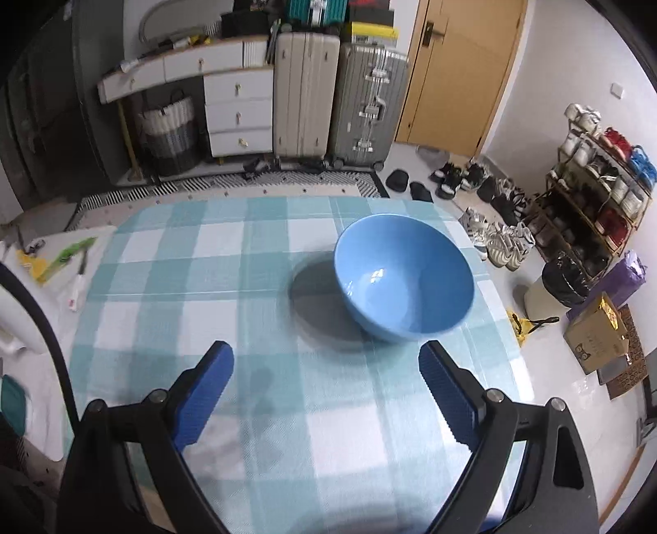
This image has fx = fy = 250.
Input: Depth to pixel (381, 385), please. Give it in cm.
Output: about 26.4 cm
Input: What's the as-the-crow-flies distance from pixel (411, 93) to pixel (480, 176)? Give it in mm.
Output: about 779 mm
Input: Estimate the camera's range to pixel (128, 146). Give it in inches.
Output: about 40.6 in
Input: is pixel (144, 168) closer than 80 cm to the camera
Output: nope
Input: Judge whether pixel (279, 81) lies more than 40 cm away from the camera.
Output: yep
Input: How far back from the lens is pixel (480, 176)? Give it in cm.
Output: about 146.6 cm
